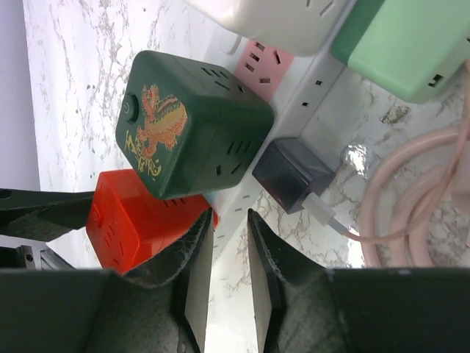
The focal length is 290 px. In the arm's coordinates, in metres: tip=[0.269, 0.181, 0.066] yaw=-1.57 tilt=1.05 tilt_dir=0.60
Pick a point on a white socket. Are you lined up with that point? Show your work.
White socket: at (316, 85)
Spot straight below the gripper: (290, 204)
Offset right in the image ≈ 0.028 m
Offset up in the image ≈ 0.069 m
Image right, in the arm's axes = (cos(yaw), sin(yaw)) = (cos(-1.57), sin(-1.57)) = (0.001, -1.000)
Image up, in the arm's axes = (-sin(yaw), cos(yaw)) = (1.000, 0.001)
Move = offset right · image right + offset up · image up = 0.028 · (0.001, -1.000) + 0.069 · (1.000, 0.001) = (0.069, -0.028) m
Goal = tip + move = (0.269, 0.181) + (0.069, -0.028) = (0.338, 0.153) m
Distance to move = √(0.069² + (-0.028)²) = 0.074 m
Lined up (within 0.02 m)? 0.074 ≥ 0.02, so no
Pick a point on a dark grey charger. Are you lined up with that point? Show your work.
Dark grey charger: at (290, 173)
Spot straight below the gripper: (290, 204)
Offset right in the image ≈ 0.019 m
Offset up in the image ≈ 0.022 m
Image right, in the arm's axes = (cos(yaw), sin(yaw)) = (cos(-1.57), sin(-1.57)) = (0.001, -1.000)
Image up, in the arm's axes = (-sin(yaw), cos(yaw)) = (1.000, 0.001)
Move = offset right · image right + offset up · image up = 0.019 · (0.001, -1.000) + 0.022 · (1.000, 0.001) = (0.022, -0.019) m
Goal = tip + move = (0.269, 0.181) + (0.022, -0.019) = (0.291, 0.162) m
Distance to move = √(0.022² + (-0.019)²) = 0.029 m
Lined up (within 0.02 m)? 0.029 ≥ 0.02, so no
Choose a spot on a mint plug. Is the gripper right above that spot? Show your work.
Mint plug: at (407, 44)
Spot straight below the gripper: (290, 204)
Offset right in the image ≈ 0.074 m
Offset up in the image ≈ 0.075 m
Image right, in the arm's axes = (cos(yaw), sin(yaw)) = (cos(-1.57), sin(-1.57)) = (0.001, -1.000)
Image up, in the arm's axes = (-sin(yaw), cos(yaw)) = (1.000, 0.001)
Move = offset right · image right + offset up · image up = 0.074 · (0.001, -1.000) + 0.075 · (1.000, 0.001) = (0.075, -0.074) m
Goal = tip + move = (0.269, 0.181) + (0.075, -0.074) = (0.344, 0.107) m
Distance to move = √(0.075² + (-0.074)²) = 0.105 m
Lined up (within 0.02 m)? 0.105 ≥ 0.02, so no
